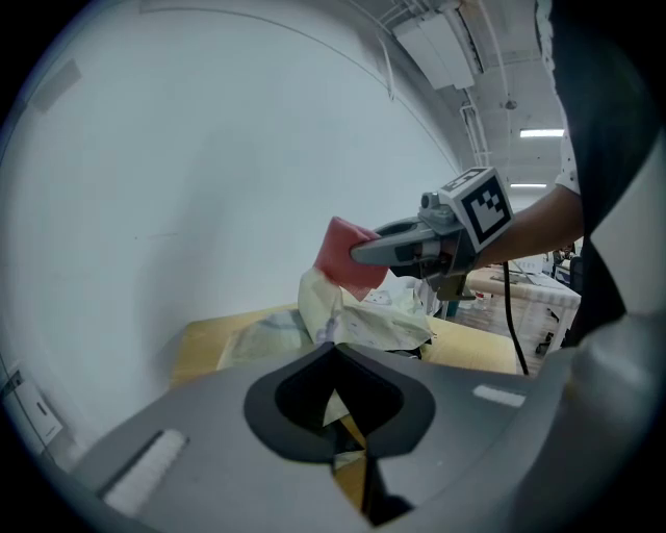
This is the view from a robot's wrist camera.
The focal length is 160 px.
For pixel [384, 374] and pixel [264, 306], which is farther from the camera? Given pixel [384, 374] and pixel [264, 306], the farther one from the lens is pixel [264, 306].
Where along the depth axis is pixel [401, 282], counting from the camera? Measure in m. Pixel [401, 282] has a depth from the camera of 1.003 m.
Is pixel [327, 178] farther from the camera than pixel [191, 231]? yes
Check if pixel [318, 143] is closer to camera than pixel [272, 145]. no
